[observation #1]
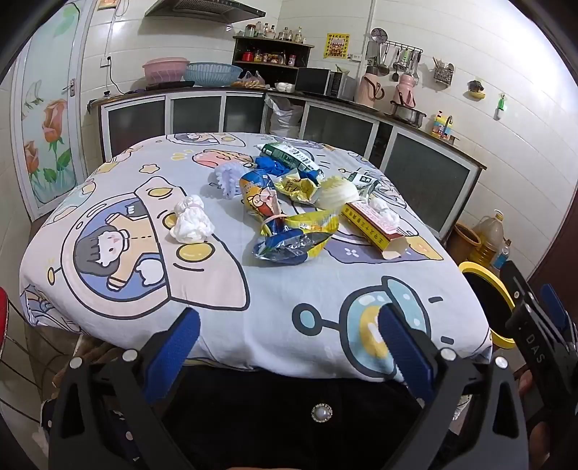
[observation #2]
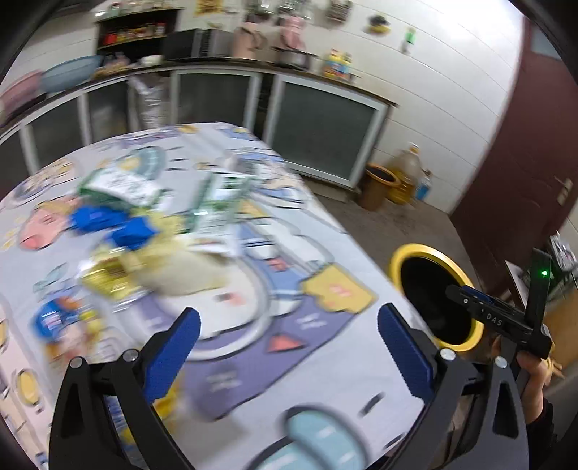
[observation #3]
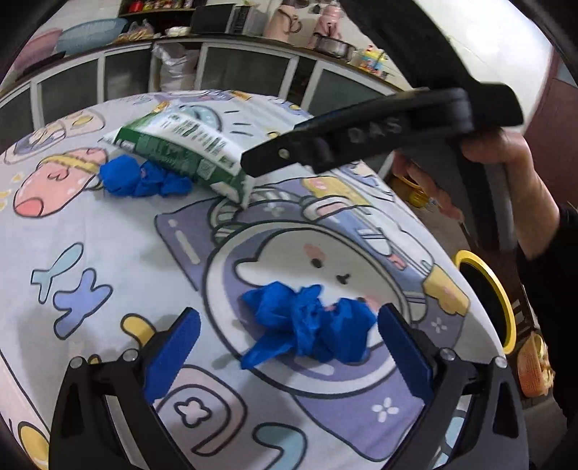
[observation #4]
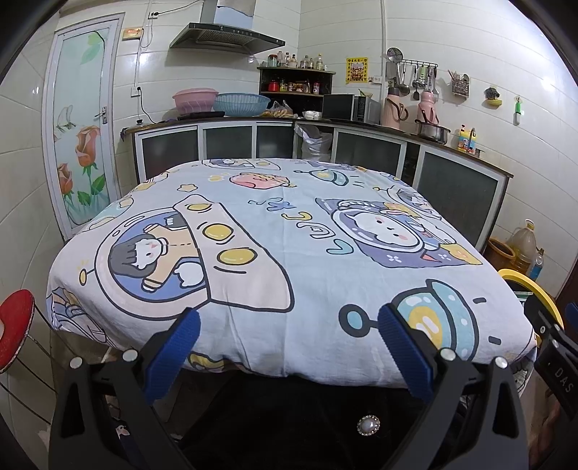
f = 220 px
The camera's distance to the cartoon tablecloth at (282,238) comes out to 309 mm.
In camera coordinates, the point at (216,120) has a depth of 1326 mm.
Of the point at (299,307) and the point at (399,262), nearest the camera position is the point at (299,307).
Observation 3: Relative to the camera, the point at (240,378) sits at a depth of 109 mm.
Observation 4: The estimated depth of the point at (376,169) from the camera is 1492 mm.
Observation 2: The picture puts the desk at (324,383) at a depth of 176 mm.
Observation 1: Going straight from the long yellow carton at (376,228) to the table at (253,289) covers 205 mm.
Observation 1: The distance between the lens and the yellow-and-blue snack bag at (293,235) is 238 mm.
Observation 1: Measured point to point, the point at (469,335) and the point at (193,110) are 1775 mm apart.
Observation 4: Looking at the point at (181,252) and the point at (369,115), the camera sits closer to the point at (181,252).
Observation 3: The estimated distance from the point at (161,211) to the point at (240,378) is 146 mm.
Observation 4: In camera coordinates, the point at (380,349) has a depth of 167 mm.
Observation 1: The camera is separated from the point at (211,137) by 666 mm.
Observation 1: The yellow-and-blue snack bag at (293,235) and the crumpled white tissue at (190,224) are 129 mm apart.
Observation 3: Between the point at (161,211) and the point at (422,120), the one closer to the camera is the point at (422,120).
